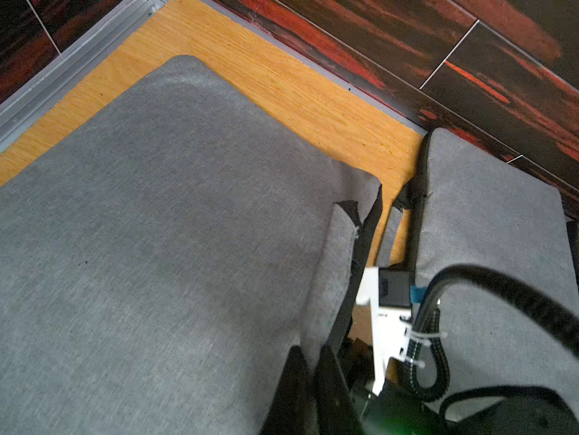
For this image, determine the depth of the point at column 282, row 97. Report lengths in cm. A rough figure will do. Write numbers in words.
Thirty-eight centimetres.
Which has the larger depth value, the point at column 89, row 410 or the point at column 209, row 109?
The point at column 209, row 109.
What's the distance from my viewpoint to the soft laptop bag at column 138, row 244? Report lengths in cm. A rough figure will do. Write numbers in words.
Twenty-three centimetres.
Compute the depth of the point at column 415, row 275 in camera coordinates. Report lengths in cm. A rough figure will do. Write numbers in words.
Thirty centimetres.
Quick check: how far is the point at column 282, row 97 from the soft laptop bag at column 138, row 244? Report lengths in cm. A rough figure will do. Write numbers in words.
Twenty-seven centimetres.
